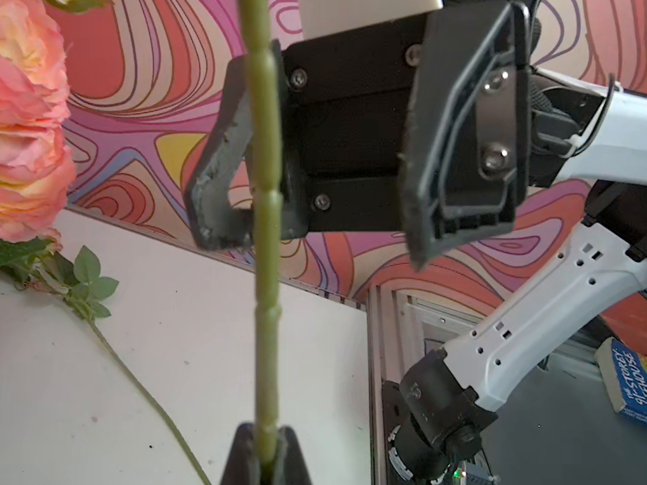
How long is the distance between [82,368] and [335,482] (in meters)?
0.319

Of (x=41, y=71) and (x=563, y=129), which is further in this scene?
(x=563, y=129)

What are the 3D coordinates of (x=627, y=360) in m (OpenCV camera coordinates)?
(0.501, 0.181, 0.824)

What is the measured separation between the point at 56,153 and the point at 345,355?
54.3 centimetres

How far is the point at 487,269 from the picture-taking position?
789 mm

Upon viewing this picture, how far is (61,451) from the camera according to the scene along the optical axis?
1.353 ft

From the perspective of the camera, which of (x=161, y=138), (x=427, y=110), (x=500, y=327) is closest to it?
(x=427, y=110)

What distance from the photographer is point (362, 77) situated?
0.149 m

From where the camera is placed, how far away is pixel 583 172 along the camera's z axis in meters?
0.311

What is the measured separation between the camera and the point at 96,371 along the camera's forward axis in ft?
1.604

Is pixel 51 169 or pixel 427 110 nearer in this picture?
pixel 427 110

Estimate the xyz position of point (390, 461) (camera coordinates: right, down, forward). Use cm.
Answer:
(7.3, 24.1, 54.3)

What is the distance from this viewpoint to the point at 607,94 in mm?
282

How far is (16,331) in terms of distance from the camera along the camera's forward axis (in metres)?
0.486

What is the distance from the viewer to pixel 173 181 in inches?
29.56

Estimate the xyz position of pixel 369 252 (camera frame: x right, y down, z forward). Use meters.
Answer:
(0.074, 0.014, 0.787)

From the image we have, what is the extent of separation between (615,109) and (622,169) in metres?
0.058

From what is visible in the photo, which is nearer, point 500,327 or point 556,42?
point 500,327

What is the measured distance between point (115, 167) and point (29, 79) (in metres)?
0.685

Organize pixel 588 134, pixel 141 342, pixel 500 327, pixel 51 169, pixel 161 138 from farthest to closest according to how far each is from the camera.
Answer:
pixel 161 138 > pixel 141 342 > pixel 500 327 > pixel 588 134 > pixel 51 169

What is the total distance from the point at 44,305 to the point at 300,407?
1.186 feet

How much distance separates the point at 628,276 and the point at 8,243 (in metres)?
0.491

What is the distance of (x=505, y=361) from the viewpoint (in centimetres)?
47.2
